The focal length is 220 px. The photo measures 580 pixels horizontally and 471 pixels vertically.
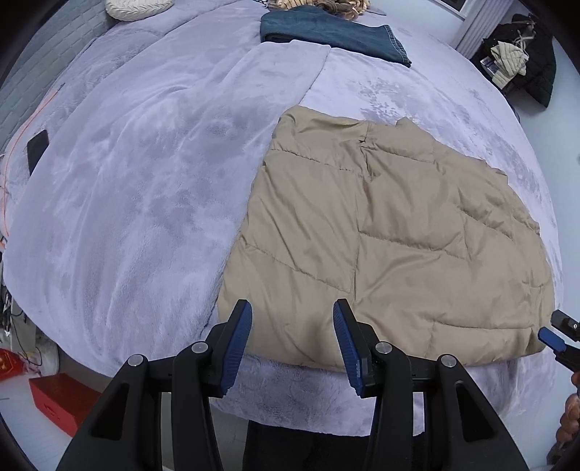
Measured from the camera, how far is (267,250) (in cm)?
19.7

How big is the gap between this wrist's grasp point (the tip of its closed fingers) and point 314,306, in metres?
0.044

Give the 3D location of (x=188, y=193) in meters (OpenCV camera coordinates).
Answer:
(-0.123, -0.063, 0.241)

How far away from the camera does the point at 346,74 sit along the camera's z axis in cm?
36.2

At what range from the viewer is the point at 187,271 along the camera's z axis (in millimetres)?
209

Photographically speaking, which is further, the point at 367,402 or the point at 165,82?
the point at 165,82

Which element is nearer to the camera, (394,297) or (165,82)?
(394,297)

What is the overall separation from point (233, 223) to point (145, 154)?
17.6 cm

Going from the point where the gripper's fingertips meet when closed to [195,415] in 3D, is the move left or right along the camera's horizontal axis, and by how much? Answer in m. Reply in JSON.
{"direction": "left", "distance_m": 0.024}

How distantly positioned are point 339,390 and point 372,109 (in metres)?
0.419

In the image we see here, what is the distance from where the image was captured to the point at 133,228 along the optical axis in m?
0.213

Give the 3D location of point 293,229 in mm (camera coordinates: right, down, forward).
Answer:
(2, -16, 202)

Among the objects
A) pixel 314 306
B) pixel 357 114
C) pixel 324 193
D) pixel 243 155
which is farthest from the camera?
pixel 357 114

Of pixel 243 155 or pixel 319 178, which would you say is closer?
pixel 319 178

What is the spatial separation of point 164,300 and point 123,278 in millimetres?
60

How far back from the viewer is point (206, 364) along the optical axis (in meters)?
0.065

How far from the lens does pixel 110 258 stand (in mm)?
196

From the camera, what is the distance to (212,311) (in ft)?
0.659

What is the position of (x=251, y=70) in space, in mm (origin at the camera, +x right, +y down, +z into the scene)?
(-75, -332, 317)

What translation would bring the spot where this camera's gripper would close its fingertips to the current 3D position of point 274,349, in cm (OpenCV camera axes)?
(-1.3, 4.5, 3.0)

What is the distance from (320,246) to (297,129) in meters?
0.143

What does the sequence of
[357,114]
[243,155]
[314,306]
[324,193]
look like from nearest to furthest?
[314,306] → [324,193] → [243,155] → [357,114]

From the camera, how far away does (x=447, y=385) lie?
47mm

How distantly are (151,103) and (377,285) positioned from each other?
1.399 ft

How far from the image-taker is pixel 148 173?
0.239 meters

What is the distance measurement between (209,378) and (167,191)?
24.3cm

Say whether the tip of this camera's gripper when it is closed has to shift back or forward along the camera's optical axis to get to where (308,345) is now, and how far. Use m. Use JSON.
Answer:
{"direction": "forward", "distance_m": 0.027}
